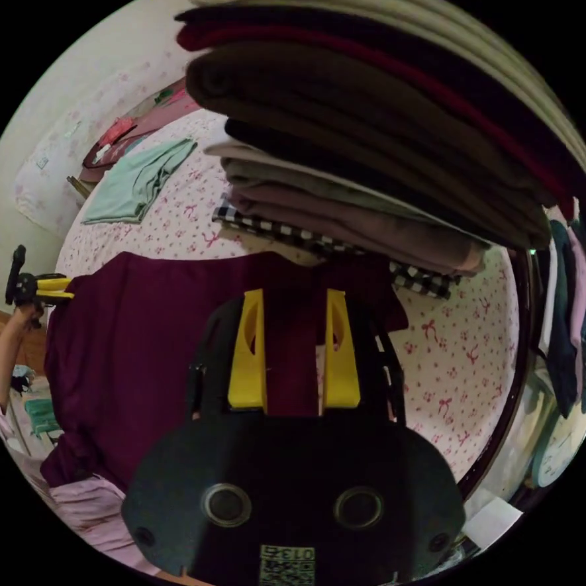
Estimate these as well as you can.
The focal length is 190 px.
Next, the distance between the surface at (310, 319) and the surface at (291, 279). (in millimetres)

54 mm.

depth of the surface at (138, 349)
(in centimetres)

21.1 cm.

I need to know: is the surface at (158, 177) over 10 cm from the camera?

Yes.

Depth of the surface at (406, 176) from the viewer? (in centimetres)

9.6 cm.

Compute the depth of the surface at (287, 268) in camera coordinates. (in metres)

0.230 m.

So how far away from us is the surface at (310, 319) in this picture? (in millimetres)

210 mm.

